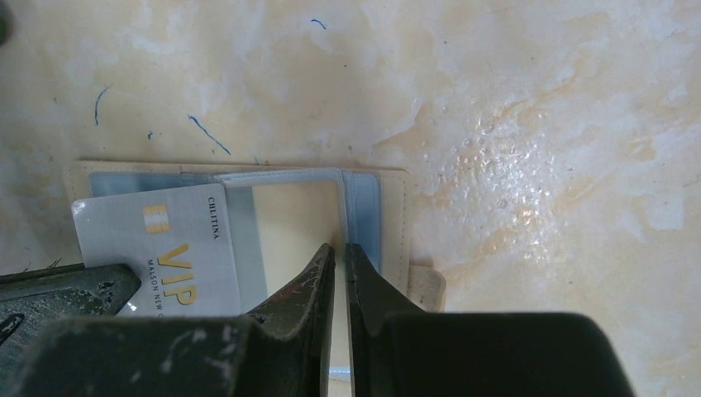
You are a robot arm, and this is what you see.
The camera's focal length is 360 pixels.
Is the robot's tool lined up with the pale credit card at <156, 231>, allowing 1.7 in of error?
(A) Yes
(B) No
(B) No

